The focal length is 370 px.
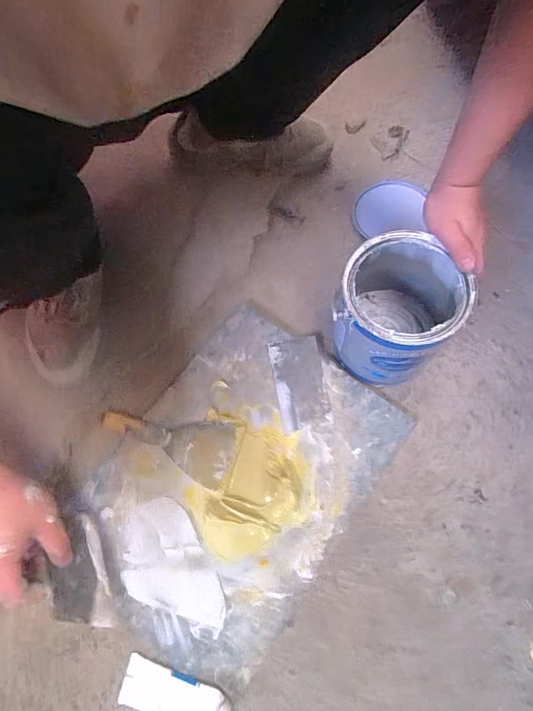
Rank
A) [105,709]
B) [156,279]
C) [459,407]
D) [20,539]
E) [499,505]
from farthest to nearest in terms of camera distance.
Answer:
1. [156,279]
2. [459,407]
3. [499,505]
4. [105,709]
5. [20,539]

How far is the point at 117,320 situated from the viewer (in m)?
0.590

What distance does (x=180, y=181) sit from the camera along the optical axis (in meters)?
0.664

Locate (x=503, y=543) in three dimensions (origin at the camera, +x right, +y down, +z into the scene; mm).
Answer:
(320, 254, 472)

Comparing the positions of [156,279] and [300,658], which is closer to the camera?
[300,658]

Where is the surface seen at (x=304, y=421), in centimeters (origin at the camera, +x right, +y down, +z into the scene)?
(5.5, 9.8, 52.7)

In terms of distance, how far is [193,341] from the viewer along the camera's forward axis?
23.05 inches

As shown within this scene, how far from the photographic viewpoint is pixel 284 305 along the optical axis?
1.998 feet

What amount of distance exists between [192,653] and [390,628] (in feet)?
0.818

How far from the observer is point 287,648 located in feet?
1.411

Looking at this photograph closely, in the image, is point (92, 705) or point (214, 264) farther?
point (214, 264)

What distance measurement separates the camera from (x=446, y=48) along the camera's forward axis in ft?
2.598

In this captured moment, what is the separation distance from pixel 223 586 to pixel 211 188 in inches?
24.67

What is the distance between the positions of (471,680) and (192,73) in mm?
682

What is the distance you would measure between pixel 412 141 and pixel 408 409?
21.31 inches

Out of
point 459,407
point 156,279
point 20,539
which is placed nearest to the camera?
point 20,539

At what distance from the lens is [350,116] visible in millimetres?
775

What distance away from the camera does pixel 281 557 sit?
0.460 metres

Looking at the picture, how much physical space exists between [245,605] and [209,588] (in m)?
0.050

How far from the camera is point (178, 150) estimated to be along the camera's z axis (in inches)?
25.95

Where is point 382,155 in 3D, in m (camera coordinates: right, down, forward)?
(0.226, -0.386, 0.740)

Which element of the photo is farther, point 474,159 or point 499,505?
point 499,505

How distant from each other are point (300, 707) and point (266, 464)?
0.289 m
